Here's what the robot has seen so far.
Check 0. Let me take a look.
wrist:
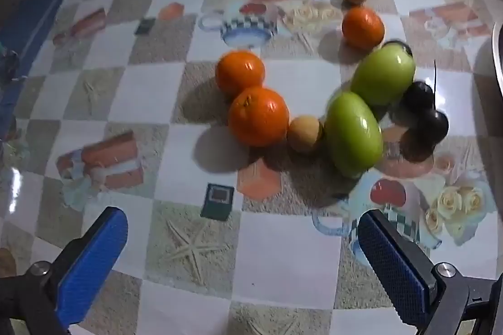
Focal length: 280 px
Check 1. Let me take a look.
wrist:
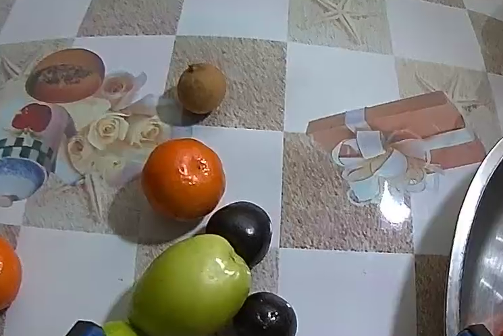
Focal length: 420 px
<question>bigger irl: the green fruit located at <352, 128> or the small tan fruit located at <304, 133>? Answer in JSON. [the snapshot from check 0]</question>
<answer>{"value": "green fruit"}</answer>
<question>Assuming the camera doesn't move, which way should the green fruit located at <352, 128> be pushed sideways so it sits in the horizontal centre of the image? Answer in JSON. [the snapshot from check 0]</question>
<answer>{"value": "left"}</answer>
